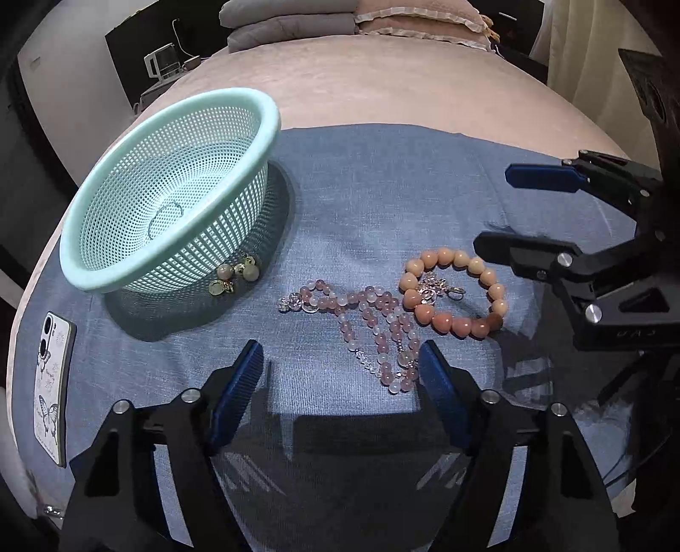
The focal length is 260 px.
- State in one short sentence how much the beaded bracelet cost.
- The photo can't tell me what the bracelet cost.
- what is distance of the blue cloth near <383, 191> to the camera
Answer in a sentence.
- The estimated depth of the blue cloth near <383, 191> from the camera is 8.1 inches.
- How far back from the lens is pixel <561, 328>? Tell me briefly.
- The camera depth at pixel <561, 328> is 5.4 inches.
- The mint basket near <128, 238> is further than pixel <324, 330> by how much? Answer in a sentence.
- The difference in camera distance, the mint basket near <128, 238> minus pixel <324, 330>, is 1.7 inches.
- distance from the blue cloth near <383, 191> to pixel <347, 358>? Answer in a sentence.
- The vector from the blue cloth near <383, 191> to pixel <347, 358> has a length of 5.4 inches.
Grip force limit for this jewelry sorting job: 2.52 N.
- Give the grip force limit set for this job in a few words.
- 2.52 N
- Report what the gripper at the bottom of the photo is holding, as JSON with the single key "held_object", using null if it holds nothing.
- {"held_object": null}
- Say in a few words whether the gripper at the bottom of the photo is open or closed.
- It is open.
